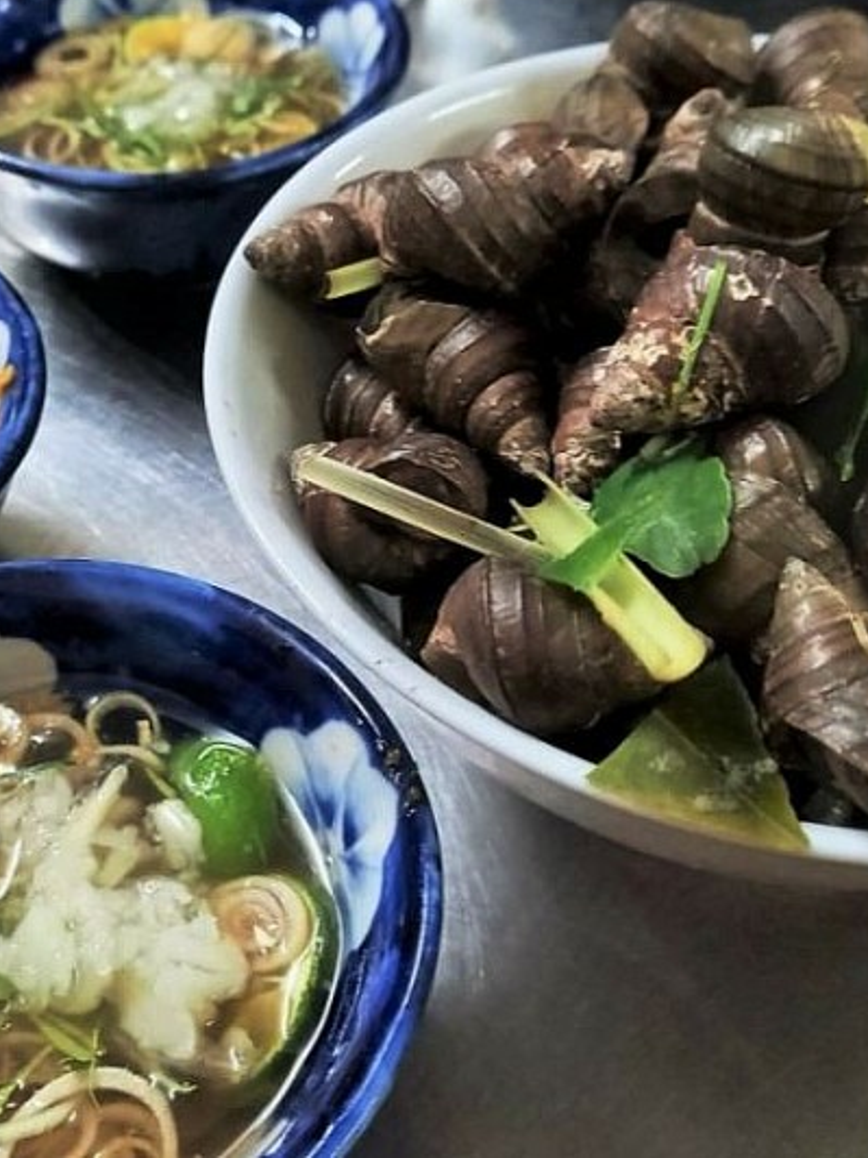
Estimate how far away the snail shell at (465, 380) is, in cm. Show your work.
Edge pixels: (360, 322), (551, 431)
Physical size ≈ 3.3 cm
Size in the image = √((551 - 360)² + (431 - 322)²) = 220 px
Focal length ≈ 1630 px
Depth = focal length × physical size / size in the image = 1630 × 3.3 / 220 = 24.4 cm
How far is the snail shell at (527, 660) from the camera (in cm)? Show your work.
Edge pixels: (457, 577), (650, 697)
Physical size ≈ 2.9 cm
Size in the image = √((650 - 457)² + (697 - 577)²) = 227 px
Depth = focal length × physical size / size in the image = 1630 × 2.9 / 227 = 20.8 cm
